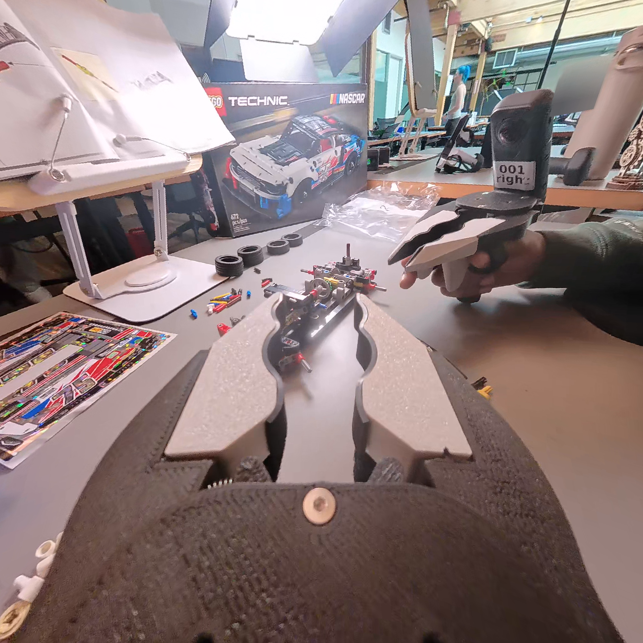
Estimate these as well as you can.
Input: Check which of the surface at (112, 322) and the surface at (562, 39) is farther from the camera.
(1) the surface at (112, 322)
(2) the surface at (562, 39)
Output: 2
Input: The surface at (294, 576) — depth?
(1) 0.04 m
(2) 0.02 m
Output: 1
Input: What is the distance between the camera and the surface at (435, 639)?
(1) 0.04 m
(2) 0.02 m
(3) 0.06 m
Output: 1
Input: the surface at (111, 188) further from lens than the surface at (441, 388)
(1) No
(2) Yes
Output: 2
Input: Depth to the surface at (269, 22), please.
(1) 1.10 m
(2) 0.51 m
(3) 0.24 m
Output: 2
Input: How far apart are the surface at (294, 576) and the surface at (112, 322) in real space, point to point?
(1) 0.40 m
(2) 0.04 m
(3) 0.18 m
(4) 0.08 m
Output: 1
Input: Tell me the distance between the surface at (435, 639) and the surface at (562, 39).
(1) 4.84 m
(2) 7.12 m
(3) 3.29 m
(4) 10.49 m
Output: 2
